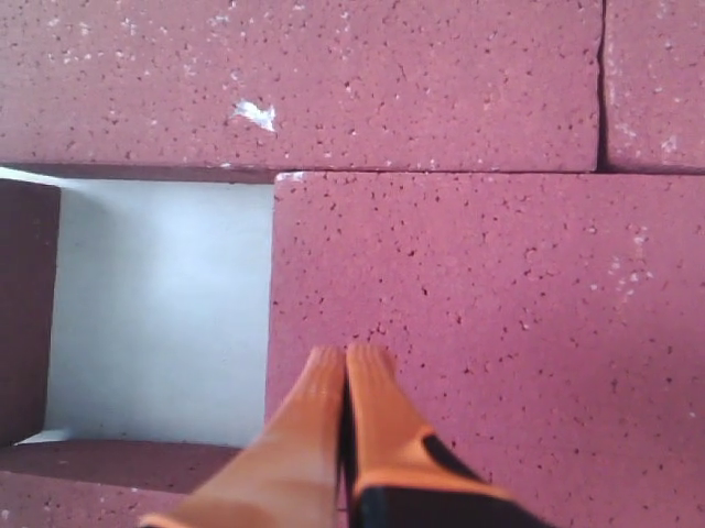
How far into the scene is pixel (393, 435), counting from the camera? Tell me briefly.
The camera is 8.0 centimetres from pixel (393, 435).

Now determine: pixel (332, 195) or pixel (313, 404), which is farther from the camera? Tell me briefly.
It would be pixel (332, 195).

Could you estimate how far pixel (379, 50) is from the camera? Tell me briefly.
About 19.7 centimetres from the camera.

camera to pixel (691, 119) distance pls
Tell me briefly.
The depth is 17.8 centimetres.

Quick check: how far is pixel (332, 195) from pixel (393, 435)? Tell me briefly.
About 12.6 centimetres apart.

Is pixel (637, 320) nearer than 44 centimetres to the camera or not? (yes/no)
Yes.

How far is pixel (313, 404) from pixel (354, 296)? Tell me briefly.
My estimate is 10.6 centimetres.

